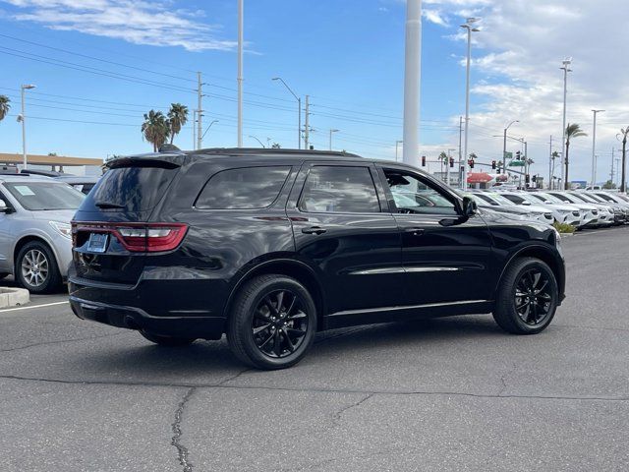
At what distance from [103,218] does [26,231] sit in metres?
5.50

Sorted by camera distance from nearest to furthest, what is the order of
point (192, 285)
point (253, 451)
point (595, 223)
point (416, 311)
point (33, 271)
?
point (253, 451)
point (192, 285)
point (416, 311)
point (33, 271)
point (595, 223)

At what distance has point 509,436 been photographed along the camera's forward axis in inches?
174

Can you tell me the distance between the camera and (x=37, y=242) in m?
10.6

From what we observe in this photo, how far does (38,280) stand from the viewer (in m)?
10.6

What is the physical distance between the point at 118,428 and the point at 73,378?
1440 mm

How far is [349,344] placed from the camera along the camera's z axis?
7062 mm

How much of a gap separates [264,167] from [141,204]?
1.11 metres

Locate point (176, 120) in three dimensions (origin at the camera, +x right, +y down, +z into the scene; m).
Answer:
(-14.69, -12.28, 76.81)

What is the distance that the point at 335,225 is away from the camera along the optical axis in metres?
6.18

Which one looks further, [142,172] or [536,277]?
[536,277]

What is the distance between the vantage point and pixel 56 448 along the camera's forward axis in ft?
13.8

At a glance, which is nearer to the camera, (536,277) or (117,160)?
(117,160)

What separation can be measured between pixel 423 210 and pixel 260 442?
3.30 meters

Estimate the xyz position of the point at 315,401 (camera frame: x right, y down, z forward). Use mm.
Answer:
(10, 1178, 5137)

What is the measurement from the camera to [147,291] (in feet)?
17.8

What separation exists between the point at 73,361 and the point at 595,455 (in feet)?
14.3

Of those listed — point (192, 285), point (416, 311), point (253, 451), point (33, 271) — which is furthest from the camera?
point (33, 271)

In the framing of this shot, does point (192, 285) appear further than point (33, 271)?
No

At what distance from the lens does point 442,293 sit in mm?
6848

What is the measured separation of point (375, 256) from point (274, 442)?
7.99ft

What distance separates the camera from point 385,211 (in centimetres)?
657

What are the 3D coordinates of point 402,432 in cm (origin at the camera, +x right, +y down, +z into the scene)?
(55, 122, 448)
